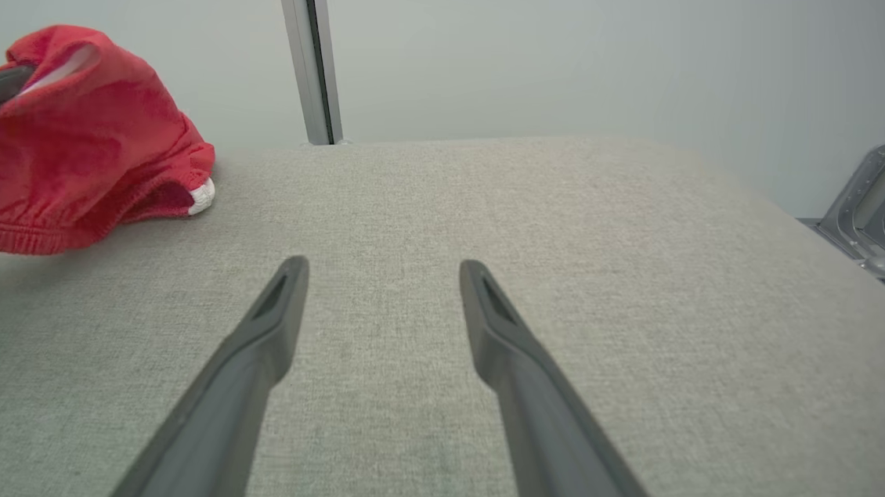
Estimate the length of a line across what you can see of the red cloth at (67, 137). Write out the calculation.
Physical size: about 12.3 cm
Opposite edges: (35, 32), (99, 239)
Size in pixels = sqrt((99 - 35)^2 + (239 - 32)^2) = 217 px
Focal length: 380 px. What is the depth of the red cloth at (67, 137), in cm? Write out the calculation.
Distance from the camera = focal length * physical size / size in pixels = 380 * 12.3 / 217 = 21.5 cm
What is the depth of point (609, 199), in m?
0.28
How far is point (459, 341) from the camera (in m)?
0.18
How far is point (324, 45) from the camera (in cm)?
59.6
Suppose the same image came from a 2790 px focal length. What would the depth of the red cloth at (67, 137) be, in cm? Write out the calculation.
Distance from the camera = focal length * physical size / size in pixels = 2790 * 12.3 / 217 = 158.1 cm
